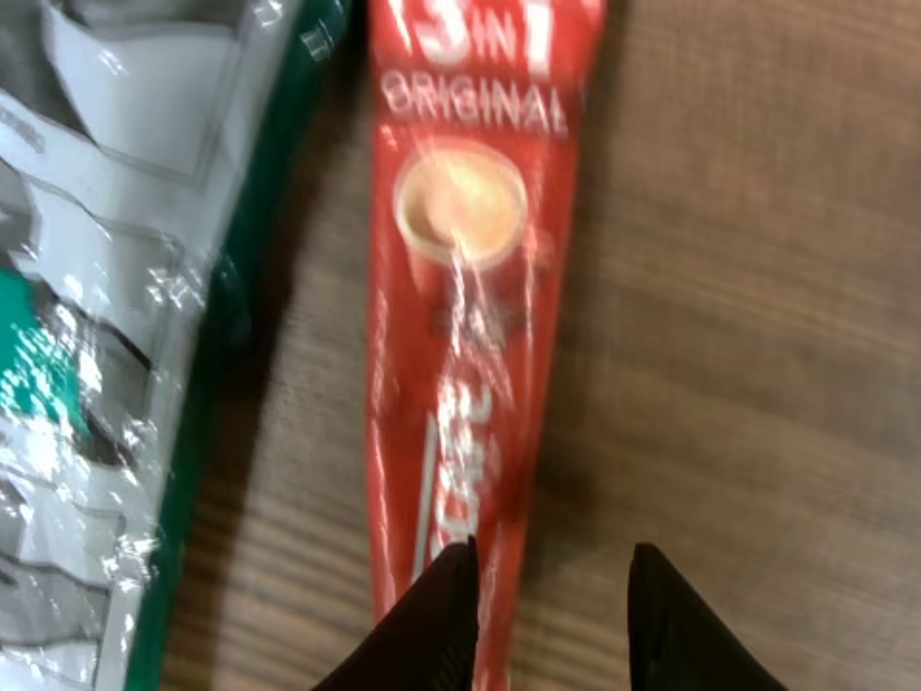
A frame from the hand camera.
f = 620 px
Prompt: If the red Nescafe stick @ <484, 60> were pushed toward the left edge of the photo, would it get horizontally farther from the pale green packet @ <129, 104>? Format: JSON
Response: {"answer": "no"}

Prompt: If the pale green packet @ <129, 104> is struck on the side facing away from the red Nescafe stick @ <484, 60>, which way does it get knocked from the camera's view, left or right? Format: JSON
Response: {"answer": "right"}

